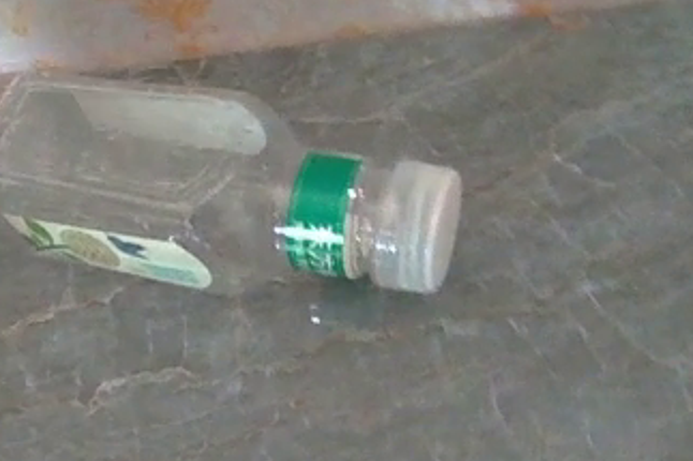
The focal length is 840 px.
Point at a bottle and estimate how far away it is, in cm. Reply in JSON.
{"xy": [172, 185], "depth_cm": 26.5}
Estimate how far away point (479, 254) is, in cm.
28.7
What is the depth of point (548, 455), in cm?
25.3
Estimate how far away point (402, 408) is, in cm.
27.1
